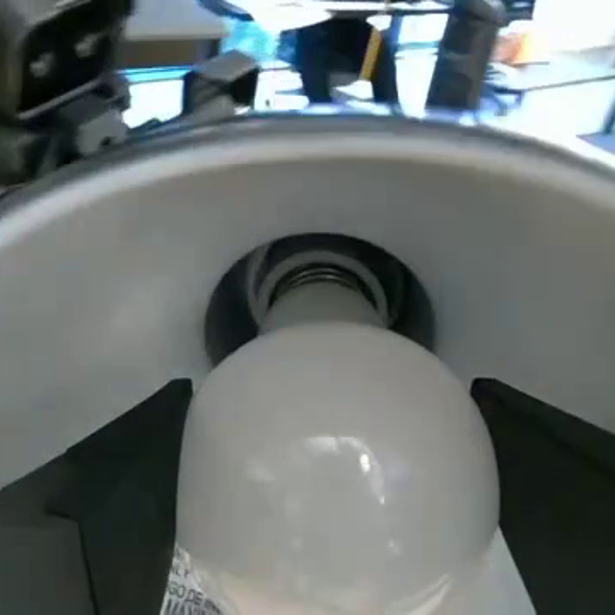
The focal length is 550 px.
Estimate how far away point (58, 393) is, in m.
0.112
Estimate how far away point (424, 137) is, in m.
0.071
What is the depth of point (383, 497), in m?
0.078
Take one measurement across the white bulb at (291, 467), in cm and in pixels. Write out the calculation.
Actual size ≈ 4.9 cm
Endpoints: (181, 469), (493, 466)
Apparent size = sqrt((493 - 181)^2 + (469 - 466)^2) = 312 px
